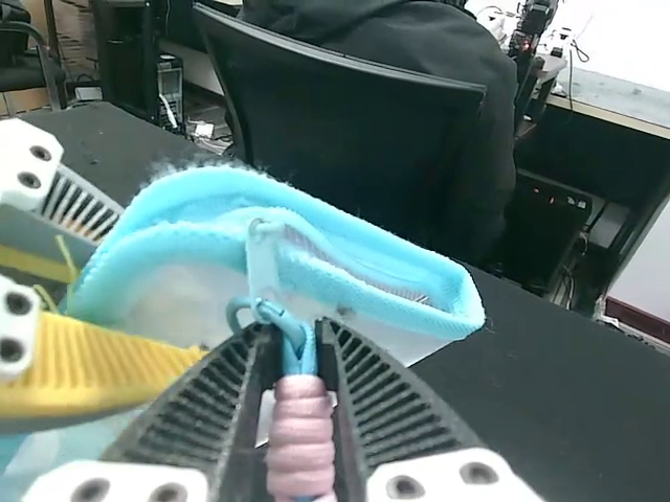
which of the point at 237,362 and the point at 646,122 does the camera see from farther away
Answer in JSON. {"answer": "point at 646,122"}
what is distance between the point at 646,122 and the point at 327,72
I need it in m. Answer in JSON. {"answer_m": 1.030}
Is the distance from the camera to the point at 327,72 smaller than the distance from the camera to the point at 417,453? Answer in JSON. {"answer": false}
